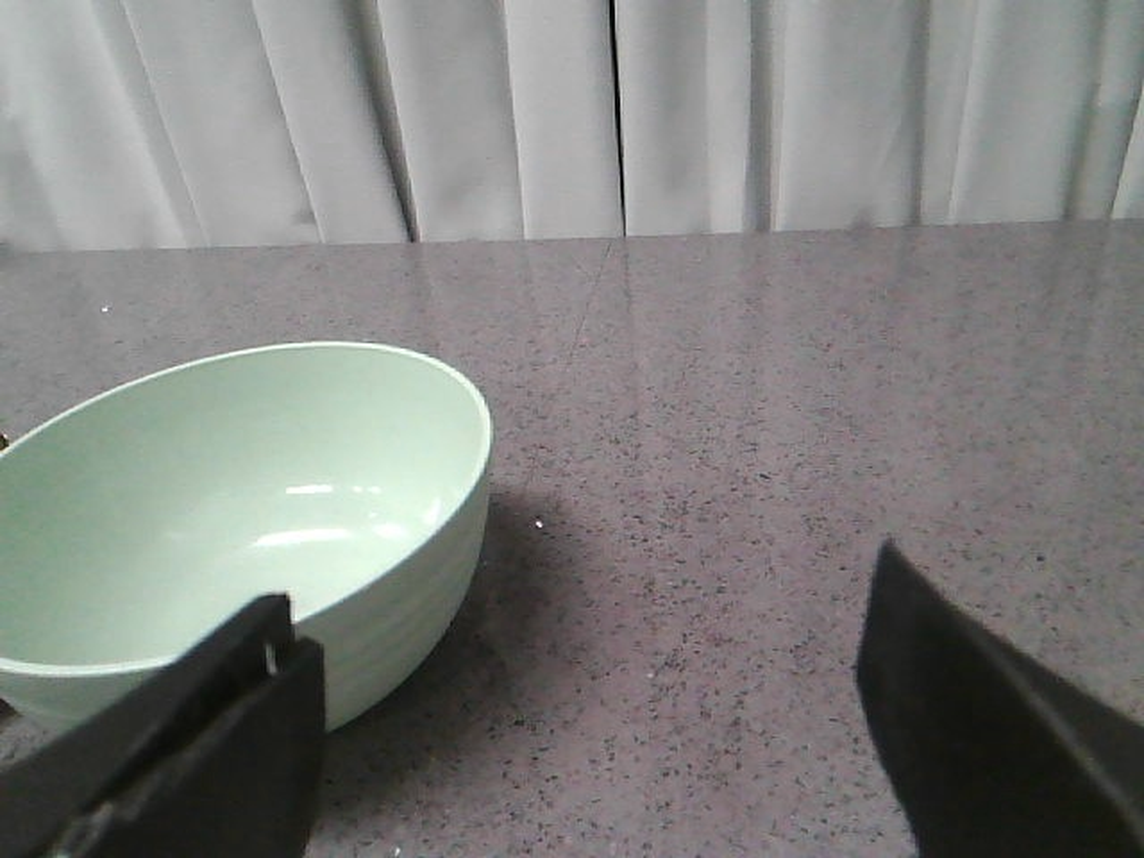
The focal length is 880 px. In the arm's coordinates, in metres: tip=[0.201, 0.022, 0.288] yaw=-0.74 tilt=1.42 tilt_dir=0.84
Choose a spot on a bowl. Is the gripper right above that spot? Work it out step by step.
Bowl: at (233, 508)
Spot straight below the gripper: below the picture
Offset right in the picture ≈ -0.176 m
Offset up in the picture ≈ 0.249 m
Picture right, in the arm's axes = (cos(yaw), sin(yaw)) = (cos(-0.74), sin(-0.74)) = (0.738, -0.674)
Picture up, in the arm's axes = (-sin(yaw), cos(yaw)) = (0.674, 0.738)
Move = offset right × picture right + offset up × picture up = -0.176 × (0.738, -0.674) + 0.249 × (0.674, 0.738) = (0.038, 0.302) m
New position = tip + move = (0.201, 0.022) + (0.038, 0.302) = (0.239, 0.324) m
Length of the move = √(0.038² + 0.302²) = 0.304 m
Lined up (within 0.02 m)? 0.304 ≥ 0.02, so no
